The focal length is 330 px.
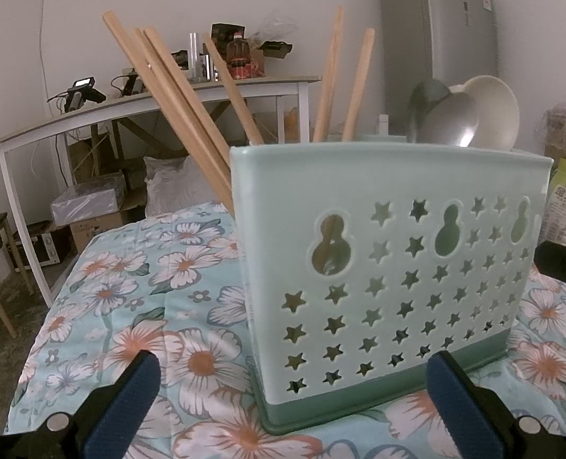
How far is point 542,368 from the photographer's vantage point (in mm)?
180

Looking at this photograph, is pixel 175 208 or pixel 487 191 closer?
pixel 487 191

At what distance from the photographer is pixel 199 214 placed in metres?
0.462

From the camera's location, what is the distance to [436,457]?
0.131m

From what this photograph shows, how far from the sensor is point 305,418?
0.163 meters

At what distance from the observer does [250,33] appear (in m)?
1.913

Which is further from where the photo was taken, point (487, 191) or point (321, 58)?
point (321, 58)

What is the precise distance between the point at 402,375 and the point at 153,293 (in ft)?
0.747

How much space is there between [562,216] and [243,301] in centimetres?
154.0

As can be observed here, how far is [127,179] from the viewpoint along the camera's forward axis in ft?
4.767

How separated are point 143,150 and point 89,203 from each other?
93.9cm

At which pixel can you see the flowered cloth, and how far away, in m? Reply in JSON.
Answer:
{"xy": [162, 334], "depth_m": 0.233}

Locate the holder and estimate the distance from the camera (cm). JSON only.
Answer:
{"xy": [386, 270], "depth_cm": 14.5}

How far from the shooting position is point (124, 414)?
0.072 metres

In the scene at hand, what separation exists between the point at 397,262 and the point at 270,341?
0.070 metres

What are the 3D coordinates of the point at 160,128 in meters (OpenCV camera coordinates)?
(-0.771, -0.660, 1.911)

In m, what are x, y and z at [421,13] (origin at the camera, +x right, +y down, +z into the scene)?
(0.827, -1.362, 1.558)

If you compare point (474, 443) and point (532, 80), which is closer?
point (474, 443)

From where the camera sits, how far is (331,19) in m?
1.961
